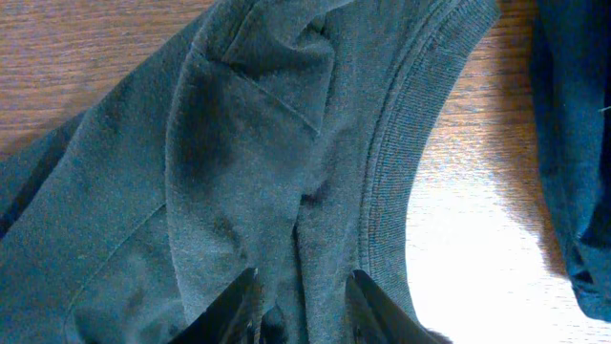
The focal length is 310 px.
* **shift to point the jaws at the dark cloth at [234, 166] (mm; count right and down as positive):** (-34, -9)
